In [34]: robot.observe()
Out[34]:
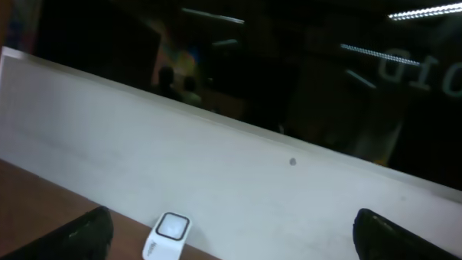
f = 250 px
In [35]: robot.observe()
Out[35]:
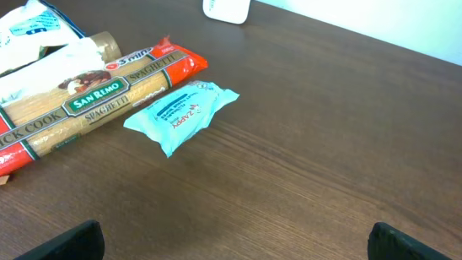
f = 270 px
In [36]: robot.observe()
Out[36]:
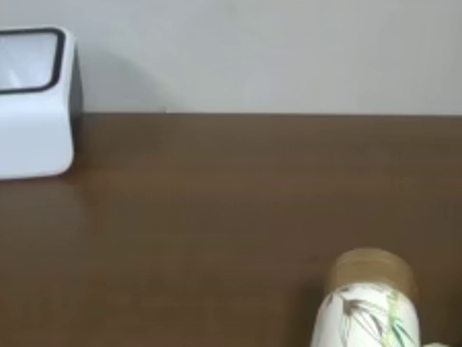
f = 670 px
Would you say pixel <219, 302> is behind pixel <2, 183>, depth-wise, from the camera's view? No.
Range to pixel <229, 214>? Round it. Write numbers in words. Forty-eight centimetres.
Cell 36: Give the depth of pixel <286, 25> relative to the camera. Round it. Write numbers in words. Fifty-nine centimetres.
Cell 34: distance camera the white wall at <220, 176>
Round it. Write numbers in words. Seventy centimetres.
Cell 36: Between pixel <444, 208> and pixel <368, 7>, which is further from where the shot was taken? Pixel <368, 7>.
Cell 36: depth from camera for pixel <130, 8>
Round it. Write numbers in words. Sixty centimetres.
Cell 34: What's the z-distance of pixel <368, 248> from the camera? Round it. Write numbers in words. Eight centimetres.
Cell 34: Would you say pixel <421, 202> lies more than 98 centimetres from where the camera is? No.
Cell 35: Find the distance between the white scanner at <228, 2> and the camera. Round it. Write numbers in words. Fifty-three centimetres.
